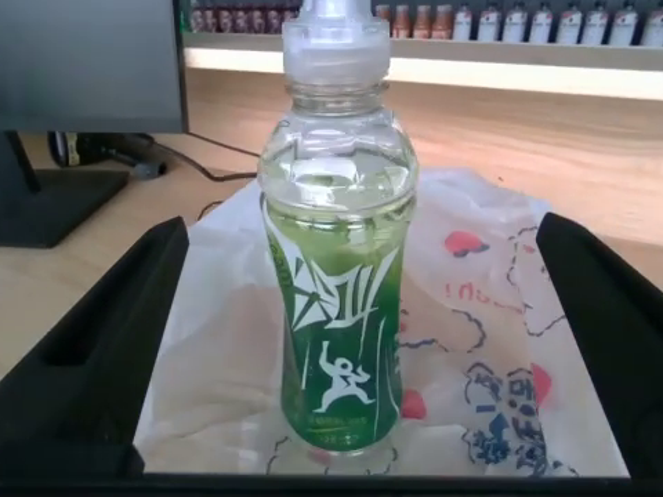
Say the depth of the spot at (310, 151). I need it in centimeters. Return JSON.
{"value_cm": 18.0}

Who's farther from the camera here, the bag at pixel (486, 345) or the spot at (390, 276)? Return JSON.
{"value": "bag at pixel (486, 345)"}

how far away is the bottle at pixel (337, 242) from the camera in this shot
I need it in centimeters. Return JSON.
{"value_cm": 19.2}

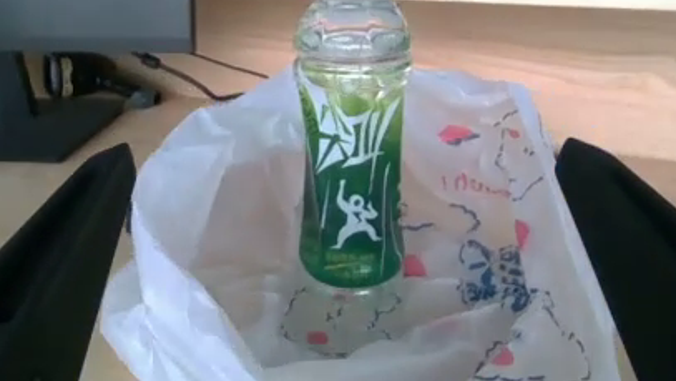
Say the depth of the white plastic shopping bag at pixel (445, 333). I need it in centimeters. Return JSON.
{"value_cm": 35.1}

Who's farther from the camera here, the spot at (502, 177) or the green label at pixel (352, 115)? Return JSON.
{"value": "spot at (502, 177)"}

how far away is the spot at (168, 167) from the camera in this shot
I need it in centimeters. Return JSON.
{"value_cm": 28.0}

